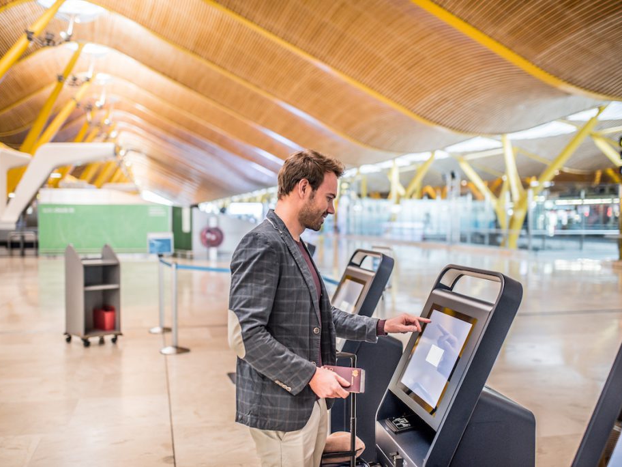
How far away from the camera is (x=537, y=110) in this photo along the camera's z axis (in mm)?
21875

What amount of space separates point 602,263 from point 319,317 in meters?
21.2

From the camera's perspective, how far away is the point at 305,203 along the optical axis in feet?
6.92

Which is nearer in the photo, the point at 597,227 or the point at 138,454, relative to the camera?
the point at 138,454

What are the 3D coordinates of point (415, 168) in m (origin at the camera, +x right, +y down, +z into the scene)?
(8.48, -5.28, 48.27)

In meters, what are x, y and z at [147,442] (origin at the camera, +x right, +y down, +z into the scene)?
(-1.15, 1.47, 4.24)

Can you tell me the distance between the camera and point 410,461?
2111mm

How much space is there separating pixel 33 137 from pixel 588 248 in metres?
27.6

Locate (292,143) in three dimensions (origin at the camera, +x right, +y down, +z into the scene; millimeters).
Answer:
(-1125, -5647, 37369)

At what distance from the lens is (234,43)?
25.0m

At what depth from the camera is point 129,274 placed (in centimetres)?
1682

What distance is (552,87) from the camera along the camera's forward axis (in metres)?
18.8

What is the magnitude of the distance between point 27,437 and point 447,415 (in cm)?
353

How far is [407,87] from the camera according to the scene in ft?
72.9

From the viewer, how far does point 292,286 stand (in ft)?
6.69

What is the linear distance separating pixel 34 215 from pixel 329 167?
128 feet

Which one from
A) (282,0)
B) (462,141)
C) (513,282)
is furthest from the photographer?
(462,141)

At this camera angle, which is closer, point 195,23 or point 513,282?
point 513,282

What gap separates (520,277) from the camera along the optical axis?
49.5 ft

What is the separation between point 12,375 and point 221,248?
15008mm

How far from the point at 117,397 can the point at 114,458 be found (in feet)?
4.64

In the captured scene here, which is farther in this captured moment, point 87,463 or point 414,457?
point 87,463

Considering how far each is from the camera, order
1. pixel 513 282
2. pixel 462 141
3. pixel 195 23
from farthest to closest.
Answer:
pixel 462 141 → pixel 195 23 → pixel 513 282
